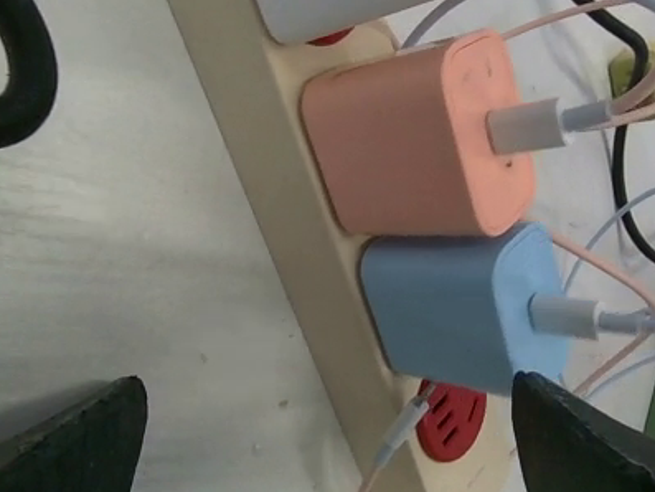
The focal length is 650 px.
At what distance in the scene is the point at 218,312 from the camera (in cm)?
17.4

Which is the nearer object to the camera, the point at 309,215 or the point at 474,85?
the point at 474,85

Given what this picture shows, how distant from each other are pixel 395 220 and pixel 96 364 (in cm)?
7.7

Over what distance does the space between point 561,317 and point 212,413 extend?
9.3cm

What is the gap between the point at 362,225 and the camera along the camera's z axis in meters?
0.164

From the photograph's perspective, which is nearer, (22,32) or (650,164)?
(22,32)

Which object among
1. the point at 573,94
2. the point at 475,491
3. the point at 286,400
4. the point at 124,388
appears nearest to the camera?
the point at 124,388

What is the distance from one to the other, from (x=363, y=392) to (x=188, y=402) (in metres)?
0.054

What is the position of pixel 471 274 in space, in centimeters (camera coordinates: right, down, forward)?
(3.4, 0.7, 14.9)

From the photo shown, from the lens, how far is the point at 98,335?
0.149 metres

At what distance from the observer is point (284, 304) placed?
0.628 ft

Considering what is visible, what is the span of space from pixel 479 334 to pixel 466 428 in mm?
62

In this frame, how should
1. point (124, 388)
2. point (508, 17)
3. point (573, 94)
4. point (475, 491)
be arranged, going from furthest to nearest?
1. point (573, 94)
2. point (508, 17)
3. point (475, 491)
4. point (124, 388)

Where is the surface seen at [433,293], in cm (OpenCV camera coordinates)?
(2.6, 1.2, 15.9)

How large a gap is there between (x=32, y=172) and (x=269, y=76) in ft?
0.186

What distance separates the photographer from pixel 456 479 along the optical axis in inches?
8.10

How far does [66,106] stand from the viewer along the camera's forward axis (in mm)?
145

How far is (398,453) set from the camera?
0.195 meters

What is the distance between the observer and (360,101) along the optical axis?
5.78 inches

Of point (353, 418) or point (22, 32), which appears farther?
point (353, 418)

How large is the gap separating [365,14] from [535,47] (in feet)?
0.697

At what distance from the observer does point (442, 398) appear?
19.6 cm

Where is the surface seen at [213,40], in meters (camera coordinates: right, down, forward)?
(-0.028, -0.050, 0.162)
